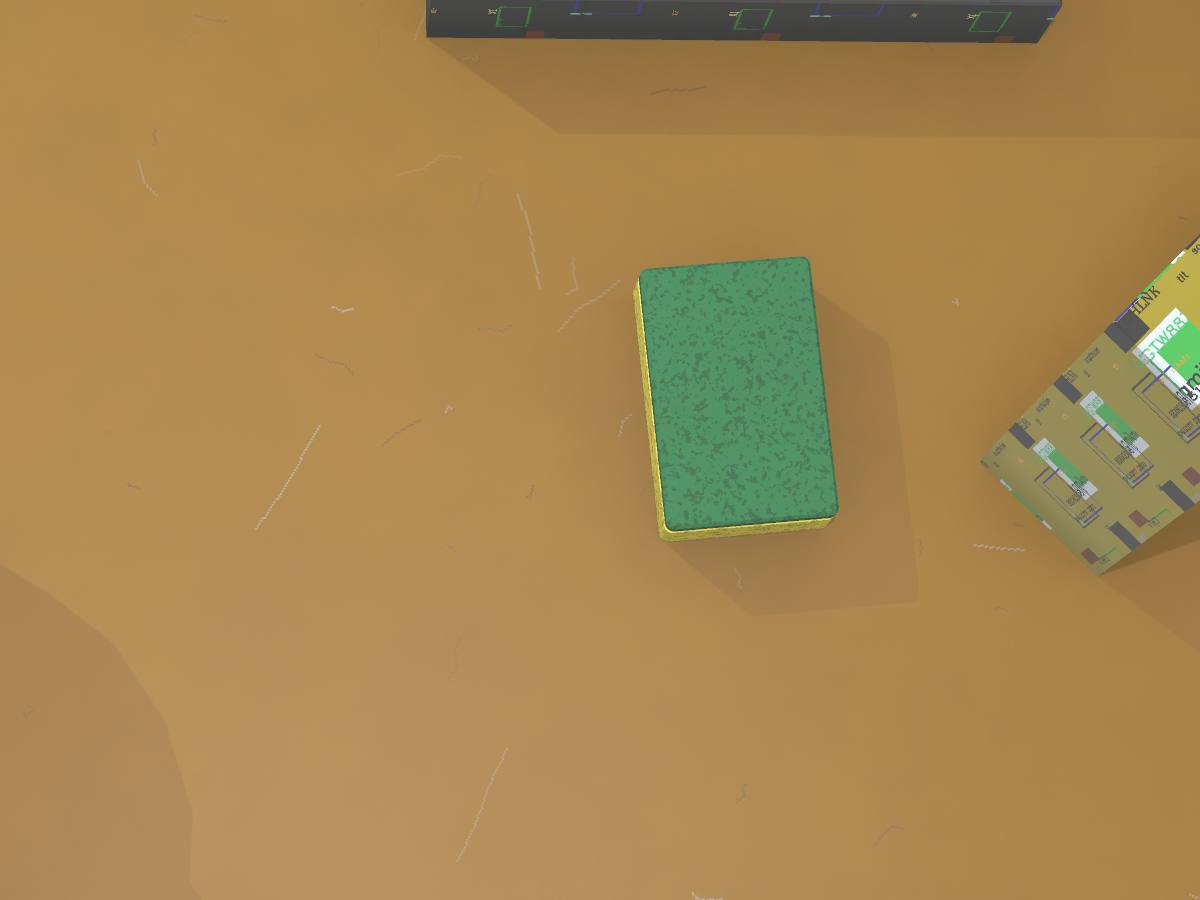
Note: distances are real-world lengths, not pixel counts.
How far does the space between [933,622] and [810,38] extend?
0.21 meters

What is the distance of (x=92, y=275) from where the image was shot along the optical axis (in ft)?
4.09

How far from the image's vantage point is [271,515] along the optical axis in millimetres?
1234

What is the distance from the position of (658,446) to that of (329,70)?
0.18 m

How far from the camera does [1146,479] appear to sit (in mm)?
1140

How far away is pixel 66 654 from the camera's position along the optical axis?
1219mm

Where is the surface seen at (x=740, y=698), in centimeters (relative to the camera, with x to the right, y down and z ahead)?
(4.8, 8.4, 123.6)

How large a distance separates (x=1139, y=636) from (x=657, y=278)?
0.679ft

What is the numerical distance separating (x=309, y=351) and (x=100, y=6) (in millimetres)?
142

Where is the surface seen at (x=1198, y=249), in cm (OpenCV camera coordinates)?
(17.5, -5.9, 106.5)

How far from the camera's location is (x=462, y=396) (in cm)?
124.8

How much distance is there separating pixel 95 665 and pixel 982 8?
376mm

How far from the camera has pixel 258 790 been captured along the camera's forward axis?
1.22 metres

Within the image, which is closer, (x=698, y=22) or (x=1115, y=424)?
(x=1115, y=424)

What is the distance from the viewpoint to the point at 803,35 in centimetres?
127.8

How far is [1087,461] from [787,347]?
119mm

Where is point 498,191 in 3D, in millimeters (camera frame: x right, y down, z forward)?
(-35, -90, 1264)

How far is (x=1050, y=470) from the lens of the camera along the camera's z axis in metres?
1.21

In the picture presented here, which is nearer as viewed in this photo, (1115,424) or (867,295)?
(1115,424)

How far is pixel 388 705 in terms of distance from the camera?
4.019 ft
